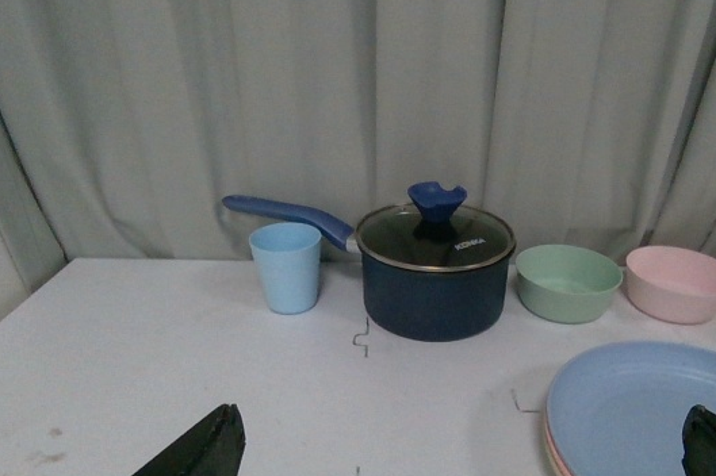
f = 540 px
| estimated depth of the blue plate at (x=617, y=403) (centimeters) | 46.9 |
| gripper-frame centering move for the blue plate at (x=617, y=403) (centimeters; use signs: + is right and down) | (17.9, 24.6) |
